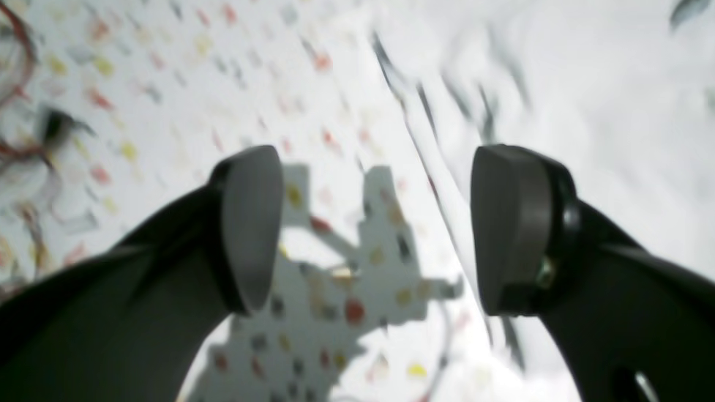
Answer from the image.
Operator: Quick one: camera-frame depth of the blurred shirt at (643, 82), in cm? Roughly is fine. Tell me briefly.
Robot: I'd say 23 cm.
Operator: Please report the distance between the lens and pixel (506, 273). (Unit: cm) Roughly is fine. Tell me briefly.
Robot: That's 8 cm.
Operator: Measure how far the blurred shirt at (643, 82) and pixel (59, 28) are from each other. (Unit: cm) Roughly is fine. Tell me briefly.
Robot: Around 40 cm.
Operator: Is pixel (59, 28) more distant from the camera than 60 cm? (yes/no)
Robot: no
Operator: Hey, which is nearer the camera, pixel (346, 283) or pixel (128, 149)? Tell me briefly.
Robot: Pixel (346, 283), by the look of it.
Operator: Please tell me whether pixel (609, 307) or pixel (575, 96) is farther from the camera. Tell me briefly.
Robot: Pixel (575, 96) is further.
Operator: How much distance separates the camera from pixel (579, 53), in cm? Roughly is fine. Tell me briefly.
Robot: Pixel (579, 53) sits about 24 cm away.
